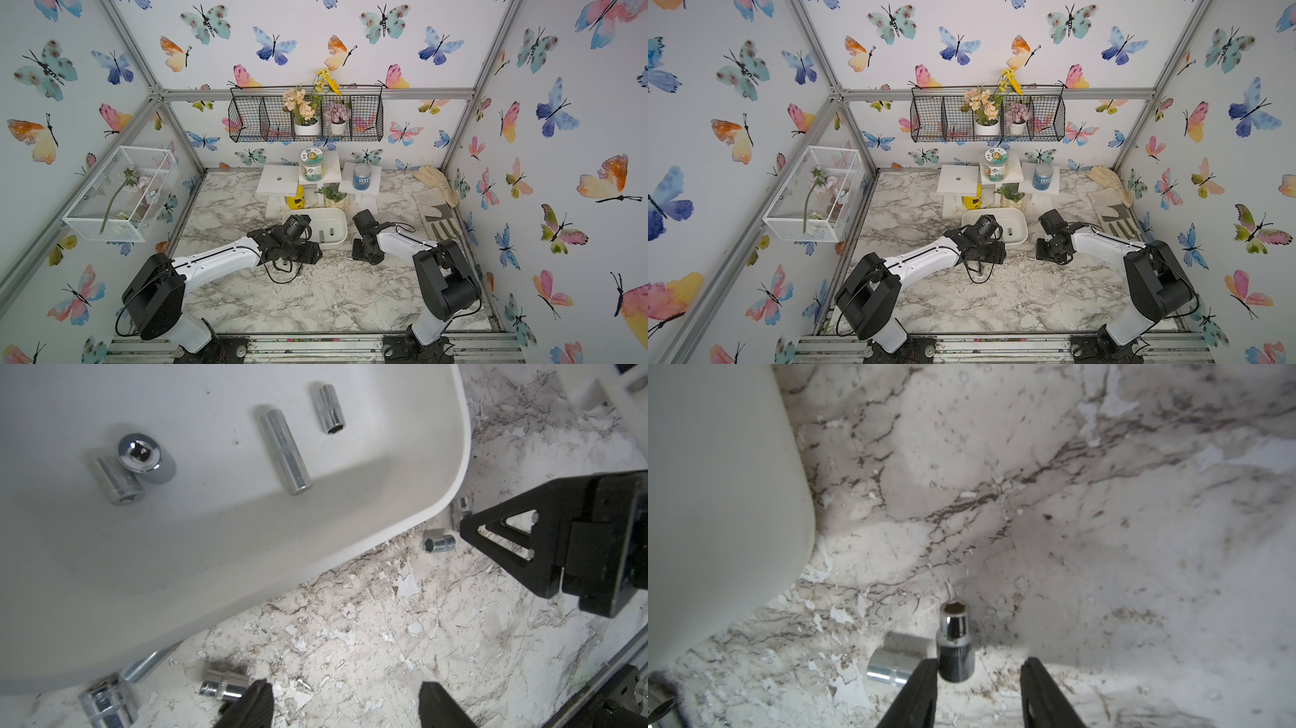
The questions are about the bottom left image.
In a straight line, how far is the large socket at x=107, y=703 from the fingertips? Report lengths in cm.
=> 12.8 centimetres
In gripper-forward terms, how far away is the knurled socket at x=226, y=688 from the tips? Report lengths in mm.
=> 34 millimetres
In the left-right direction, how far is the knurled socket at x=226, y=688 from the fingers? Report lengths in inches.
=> Left by 2.8 inches
